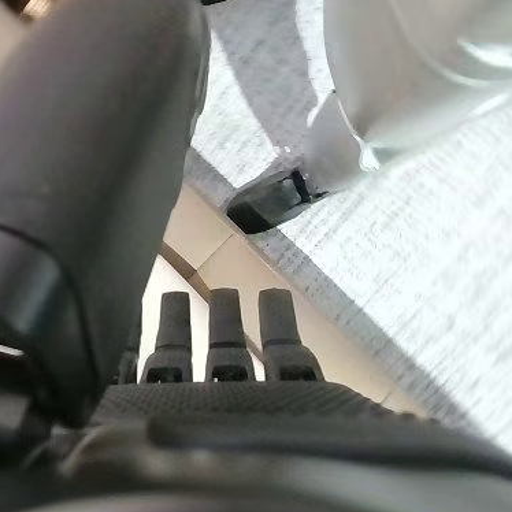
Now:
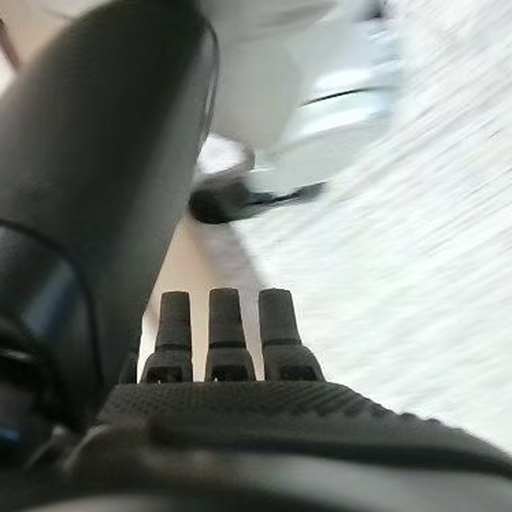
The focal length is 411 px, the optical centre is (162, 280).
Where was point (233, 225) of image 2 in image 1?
[281, 228]
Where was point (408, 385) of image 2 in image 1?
[505, 332]
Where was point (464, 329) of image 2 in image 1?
out of view
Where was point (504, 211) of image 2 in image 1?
out of view
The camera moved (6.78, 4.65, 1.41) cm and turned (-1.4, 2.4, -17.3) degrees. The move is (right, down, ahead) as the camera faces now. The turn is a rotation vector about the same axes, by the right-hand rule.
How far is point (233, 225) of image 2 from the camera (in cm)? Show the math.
Same point in image 1: (281, 228)
Lens distortion: small
With the camera's turn undone = (281, 228) rotated by (1.4, -2.4, 17.3) degrees = (274, 253)
Shift in x = 274 - 233 = 41 px
Pixels from centre = 274 - 162 = 112 px
Depth = (focal length × move right - pixels from centre × move ahead) / shift = (411 × 6.78 - 112 × 1.41) / 41 = (2786.58 - 157.92) / 41 = 2628.66 / 41 = 64.1 cm
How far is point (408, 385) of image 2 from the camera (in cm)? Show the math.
Same point in image 1: (505, 332)
Lens distortion: small
With the camera's turn undone = (505, 332) rotated by (1.4, -2.4, 17.3) degrees = (447, 414)
Shift in x = 447 - 408 = 39 px
Pixels from centre = 447 - 162 = 285 px
Depth = (focal length × move right - pixels from centre × move ahead) / shift = (411 × 6.78 - 285 × 1.41) / 39 = (2786.58 - 401.85) / 39 = 2384.73 / 39 = 61.1 cm
